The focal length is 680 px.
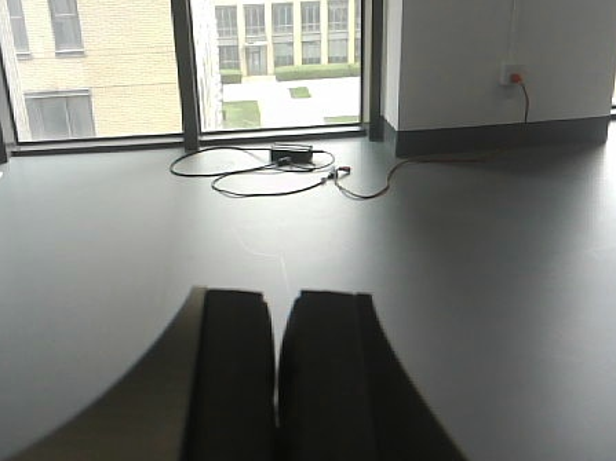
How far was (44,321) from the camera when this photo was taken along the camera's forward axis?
6.056 feet

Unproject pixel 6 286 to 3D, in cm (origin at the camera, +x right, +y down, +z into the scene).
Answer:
(-90.4, 17.0, 201.4)

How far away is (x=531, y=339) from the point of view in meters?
1.668

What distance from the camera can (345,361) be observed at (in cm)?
9.6

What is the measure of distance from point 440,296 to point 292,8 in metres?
1.943

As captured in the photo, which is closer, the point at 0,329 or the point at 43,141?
the point at 0,329

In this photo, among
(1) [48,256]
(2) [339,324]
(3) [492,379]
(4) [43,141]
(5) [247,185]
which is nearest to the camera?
(2) [339,324]

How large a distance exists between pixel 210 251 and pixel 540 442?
113.9 cm

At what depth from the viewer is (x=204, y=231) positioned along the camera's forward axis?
229.0cm

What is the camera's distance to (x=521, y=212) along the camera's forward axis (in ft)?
7.516

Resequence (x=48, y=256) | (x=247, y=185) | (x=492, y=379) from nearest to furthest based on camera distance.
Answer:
(x=492, y=379)
(x=48, y=256)
(x=247, y=185)

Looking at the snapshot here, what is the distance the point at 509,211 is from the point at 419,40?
3.135ft

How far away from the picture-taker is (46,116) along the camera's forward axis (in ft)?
10.754

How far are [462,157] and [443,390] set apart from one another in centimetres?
141.9

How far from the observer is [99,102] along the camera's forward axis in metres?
3.292

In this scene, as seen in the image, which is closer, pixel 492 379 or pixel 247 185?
pixel 492 379

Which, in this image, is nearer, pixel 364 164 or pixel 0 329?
pixel 0 329

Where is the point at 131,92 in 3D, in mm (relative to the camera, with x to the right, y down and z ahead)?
(-871, -681, 3301)

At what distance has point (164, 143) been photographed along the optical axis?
3.158m

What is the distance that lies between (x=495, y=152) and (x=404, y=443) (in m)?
2.820

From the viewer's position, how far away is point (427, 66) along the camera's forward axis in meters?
2.937

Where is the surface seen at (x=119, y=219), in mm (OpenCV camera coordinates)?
(-669, -38, 2389)

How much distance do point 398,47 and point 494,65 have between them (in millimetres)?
420
